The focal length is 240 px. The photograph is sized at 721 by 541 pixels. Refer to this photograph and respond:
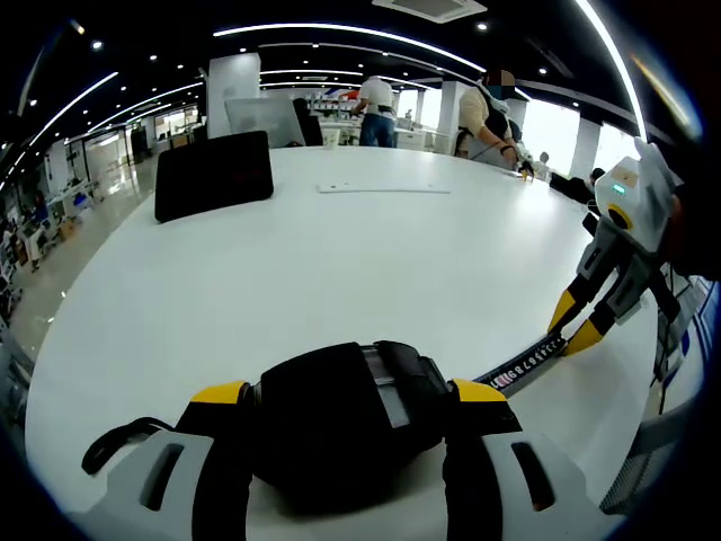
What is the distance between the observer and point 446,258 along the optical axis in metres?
0.278

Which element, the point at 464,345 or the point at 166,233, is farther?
the point at 166,233

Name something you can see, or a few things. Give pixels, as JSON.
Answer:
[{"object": "black case", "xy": [338, 422]}]

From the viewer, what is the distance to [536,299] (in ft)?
0.753

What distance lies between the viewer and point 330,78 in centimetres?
477.0

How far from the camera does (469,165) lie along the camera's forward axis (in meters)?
0.943

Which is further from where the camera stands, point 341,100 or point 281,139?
point 341,100

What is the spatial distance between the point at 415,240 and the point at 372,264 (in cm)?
8.6

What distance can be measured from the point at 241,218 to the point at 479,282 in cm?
33.7

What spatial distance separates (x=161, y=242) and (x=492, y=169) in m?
1.344

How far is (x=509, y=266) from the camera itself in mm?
280

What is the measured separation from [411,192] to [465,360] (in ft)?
1.287

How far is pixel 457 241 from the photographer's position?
31.5cm

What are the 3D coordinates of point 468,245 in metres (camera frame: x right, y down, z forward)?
(0.159, -0.043, 0.312)

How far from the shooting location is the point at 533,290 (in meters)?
0.242

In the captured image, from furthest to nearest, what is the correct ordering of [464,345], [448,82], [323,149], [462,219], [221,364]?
[448,82] > [323,149] > [462,219] > [464,345] > [221,364]

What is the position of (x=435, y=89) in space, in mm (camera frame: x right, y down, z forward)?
(2054, -4803, 4538)

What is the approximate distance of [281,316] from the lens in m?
0.189
